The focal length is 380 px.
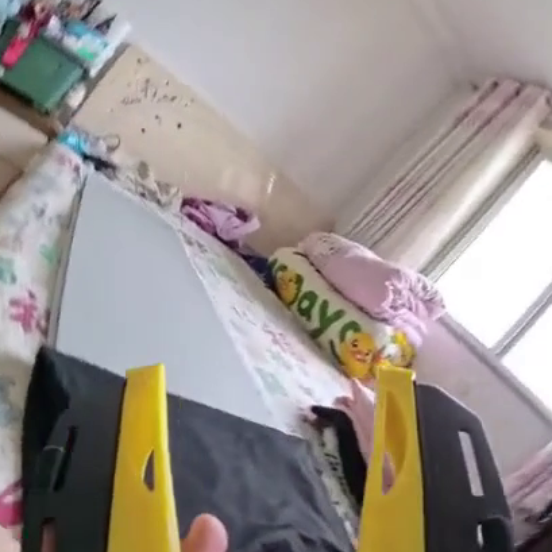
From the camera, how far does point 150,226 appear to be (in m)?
1.319

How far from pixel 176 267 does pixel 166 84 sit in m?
1.458

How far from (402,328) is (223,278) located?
2.786 ft

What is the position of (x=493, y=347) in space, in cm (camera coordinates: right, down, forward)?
(123.9, 35.7, 192.7)

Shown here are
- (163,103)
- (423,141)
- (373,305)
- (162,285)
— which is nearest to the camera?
(162,285)

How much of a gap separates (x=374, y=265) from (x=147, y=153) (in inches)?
54.09

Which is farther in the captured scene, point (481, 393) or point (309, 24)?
point (309, 24)

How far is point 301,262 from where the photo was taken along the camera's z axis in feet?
6.707

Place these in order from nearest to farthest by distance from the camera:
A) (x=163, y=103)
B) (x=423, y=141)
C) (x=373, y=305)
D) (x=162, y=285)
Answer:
1. (x=162, y=285)
2. (x=373, y=305)
3. (x=163, y=103)
4. (x=423, y=141)

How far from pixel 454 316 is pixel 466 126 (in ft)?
4.650

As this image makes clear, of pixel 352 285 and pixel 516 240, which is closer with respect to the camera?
pixel 352 285

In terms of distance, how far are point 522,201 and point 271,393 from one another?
240.8 cm

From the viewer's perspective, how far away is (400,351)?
1.676 m

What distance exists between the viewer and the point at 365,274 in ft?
5.540

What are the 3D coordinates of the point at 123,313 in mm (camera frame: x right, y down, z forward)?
(-257, 57, 608)

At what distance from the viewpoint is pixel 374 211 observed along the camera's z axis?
261.5cm

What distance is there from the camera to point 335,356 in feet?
5.400

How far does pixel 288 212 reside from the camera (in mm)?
2708

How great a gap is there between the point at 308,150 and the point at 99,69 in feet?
4.717

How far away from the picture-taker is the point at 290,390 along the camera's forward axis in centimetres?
90.9

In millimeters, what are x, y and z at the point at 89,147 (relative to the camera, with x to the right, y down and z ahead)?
(-814, -602, 1557)

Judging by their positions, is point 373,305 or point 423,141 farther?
point 423,141

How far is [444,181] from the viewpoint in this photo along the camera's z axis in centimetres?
236.1
